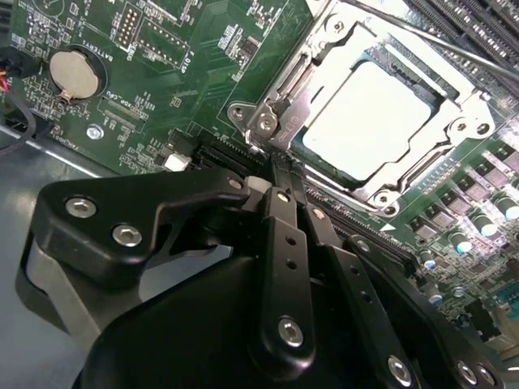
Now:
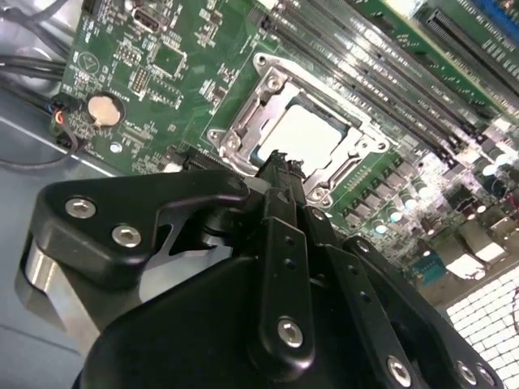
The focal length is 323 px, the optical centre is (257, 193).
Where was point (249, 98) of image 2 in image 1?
[294, 54]
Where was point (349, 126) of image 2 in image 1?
[444, 97]
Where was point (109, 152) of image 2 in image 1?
[86, 139]
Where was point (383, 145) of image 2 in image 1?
[485, 127]
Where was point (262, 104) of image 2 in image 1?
[314, 63]
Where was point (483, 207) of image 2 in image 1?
out of view
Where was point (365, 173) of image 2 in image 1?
[451, 168]
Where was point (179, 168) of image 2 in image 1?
[186, 161]
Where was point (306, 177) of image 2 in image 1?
[370, 174]
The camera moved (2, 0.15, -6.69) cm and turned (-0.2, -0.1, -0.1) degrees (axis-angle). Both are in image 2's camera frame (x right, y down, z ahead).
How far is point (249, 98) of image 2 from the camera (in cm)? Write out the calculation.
Same point in image 1: (294, 54)
Lens distortion: small
Without the rotation = (294, 54) rotated by (0.2, 0.1, 0.1) degrees = (295, 53)
Shift in x = 295 - 249 = 46 px
Pixels from centre = 295 - 257 = 38 px
Depth = (focal length * move right - pixels from centre * move ahead) / shift = (323 * 2 - 38 * (-6.69)) / 46 = (646 - (-254.22)) / 46 = 900.22 / 46 = 19.6 cm
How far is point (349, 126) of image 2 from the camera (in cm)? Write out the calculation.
Same point in image 1: (444, 97)
Lens distortion: small
Without the rotation = (444, 97) rotated by (0.2, 0.1, 0.1) degrees = (445, 96)
Shift in x = 445 - 349 = 96 px
Pixels from centre = 445 - 257 = 188 px
Depth = (focal length * move right - pixels from centre * move ahead) / shift = (323 * 2 - 188 * (-6.69)) / 96 = (646 - (-1257.72)) / 96 = 1903.72 / 96 = 19.8 cm
